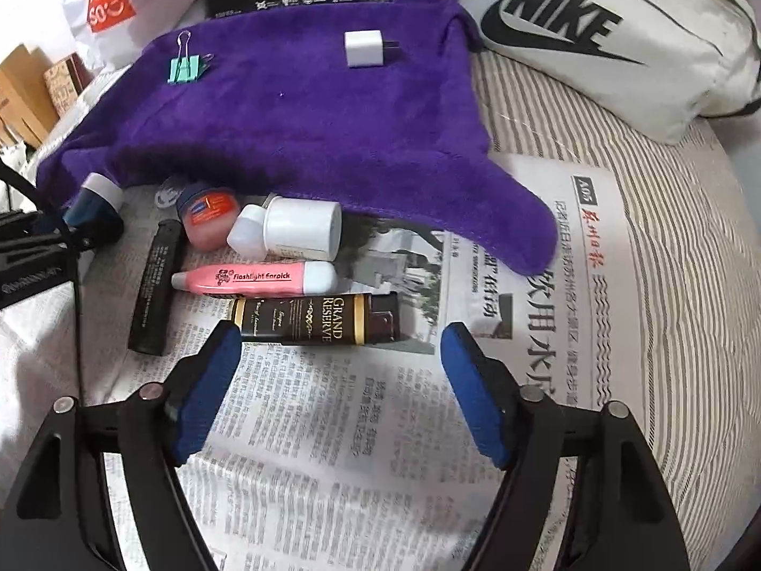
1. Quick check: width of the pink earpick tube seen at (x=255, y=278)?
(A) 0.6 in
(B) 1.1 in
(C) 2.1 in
A
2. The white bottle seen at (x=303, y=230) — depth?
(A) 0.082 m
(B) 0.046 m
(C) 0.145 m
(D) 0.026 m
C
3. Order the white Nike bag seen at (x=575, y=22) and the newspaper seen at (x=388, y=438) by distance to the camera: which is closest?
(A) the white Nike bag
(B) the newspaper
B
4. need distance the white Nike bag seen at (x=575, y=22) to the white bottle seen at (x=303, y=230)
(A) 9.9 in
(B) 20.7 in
A
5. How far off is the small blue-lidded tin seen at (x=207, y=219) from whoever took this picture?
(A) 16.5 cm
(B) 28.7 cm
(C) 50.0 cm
A
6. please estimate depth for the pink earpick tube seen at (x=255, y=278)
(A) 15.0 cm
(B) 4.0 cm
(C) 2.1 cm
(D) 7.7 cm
A
